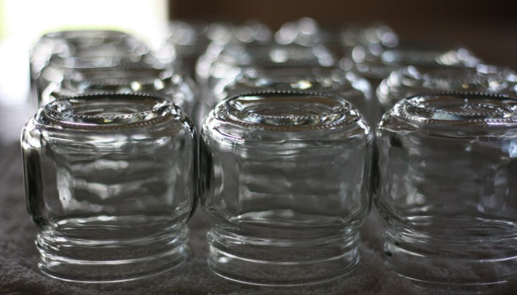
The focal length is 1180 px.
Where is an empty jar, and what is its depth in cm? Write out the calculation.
Position in the image: (284, 186)
Edges: (278, 284), (290, 92)
Size in pixels = √((290 - 278)² + (284 - 92)²) = 192 px
Physical size ≈ 8.8 cm
Depth = focal length × physical size / size in pixels = 1180 × 8.8 / 192 = 54.1 cm
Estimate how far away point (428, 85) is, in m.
0.680
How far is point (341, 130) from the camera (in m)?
0.534
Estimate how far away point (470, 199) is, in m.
0.534
